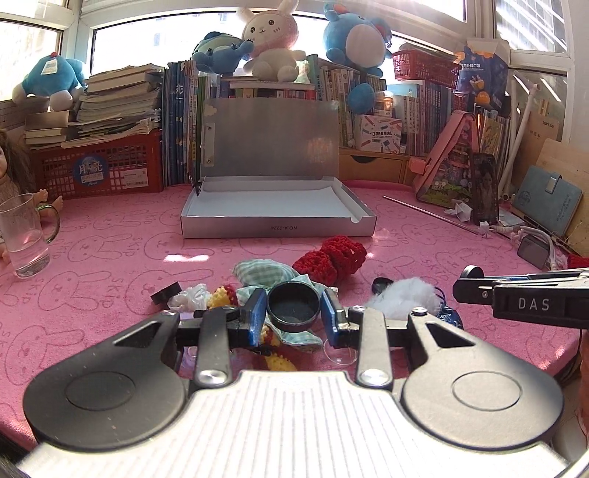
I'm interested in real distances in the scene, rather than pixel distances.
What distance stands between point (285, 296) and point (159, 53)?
2.822 feet

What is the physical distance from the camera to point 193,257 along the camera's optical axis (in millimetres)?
345

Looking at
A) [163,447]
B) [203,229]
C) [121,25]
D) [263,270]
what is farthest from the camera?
[121,25]

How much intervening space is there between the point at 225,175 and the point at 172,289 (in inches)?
15.20

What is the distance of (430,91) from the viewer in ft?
2.17

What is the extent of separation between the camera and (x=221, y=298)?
0.20 m

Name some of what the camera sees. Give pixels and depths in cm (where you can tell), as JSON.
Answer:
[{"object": "open silver box", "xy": [276, 211]}, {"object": "shallow black cap", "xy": [293, 306], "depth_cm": 16.0}]

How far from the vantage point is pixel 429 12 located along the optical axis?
655 mm

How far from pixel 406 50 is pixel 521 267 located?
659 mm

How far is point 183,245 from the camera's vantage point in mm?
371

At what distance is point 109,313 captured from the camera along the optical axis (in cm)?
23.1

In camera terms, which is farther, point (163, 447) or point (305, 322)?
point (305, 322)

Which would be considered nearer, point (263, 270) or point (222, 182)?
point (263, 270)

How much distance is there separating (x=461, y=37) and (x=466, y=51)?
4.06 inches

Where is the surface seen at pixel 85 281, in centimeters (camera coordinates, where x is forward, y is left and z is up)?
(26.9, 26.1, -6.3)

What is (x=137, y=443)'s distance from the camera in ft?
0.11

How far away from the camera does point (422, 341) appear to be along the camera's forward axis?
7.6 cm

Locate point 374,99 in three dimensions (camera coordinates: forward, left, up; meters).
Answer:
(0.644, -0.211, 0.346)
